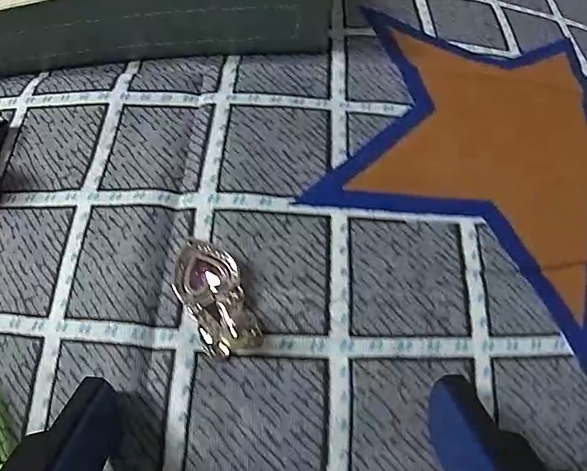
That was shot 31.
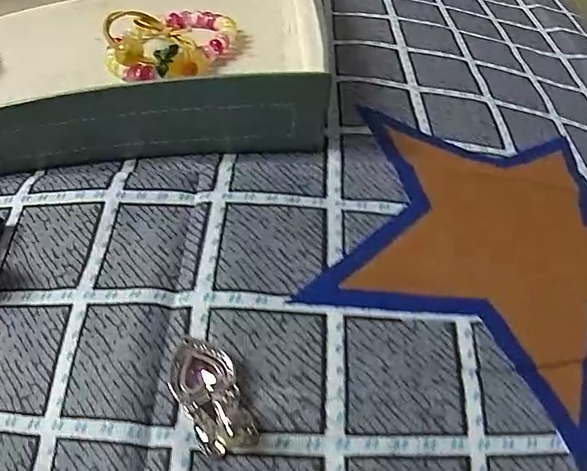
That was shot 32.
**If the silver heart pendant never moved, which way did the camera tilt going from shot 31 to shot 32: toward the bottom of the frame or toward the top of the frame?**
Toward the top of the frame.

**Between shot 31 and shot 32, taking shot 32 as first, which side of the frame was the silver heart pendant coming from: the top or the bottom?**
The bottom.

